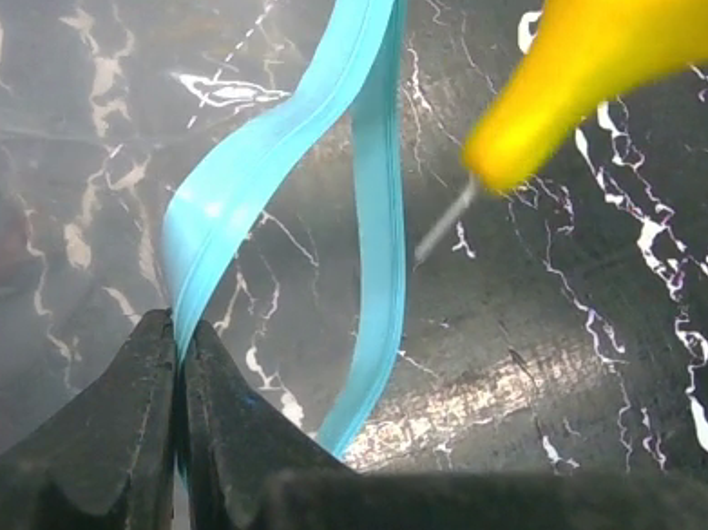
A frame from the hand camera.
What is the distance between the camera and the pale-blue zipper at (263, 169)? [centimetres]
The camera is 13.3 cm from the pale-blue zipper at (263, 169).
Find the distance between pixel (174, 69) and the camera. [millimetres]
About 324 mm.
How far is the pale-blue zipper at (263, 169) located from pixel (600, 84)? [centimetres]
Straight line: 6.4 cm.
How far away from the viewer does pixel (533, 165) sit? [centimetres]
Somewhere near 15.3 cm.
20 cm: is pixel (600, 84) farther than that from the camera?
No
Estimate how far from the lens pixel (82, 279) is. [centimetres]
Close to 30.8 cm.
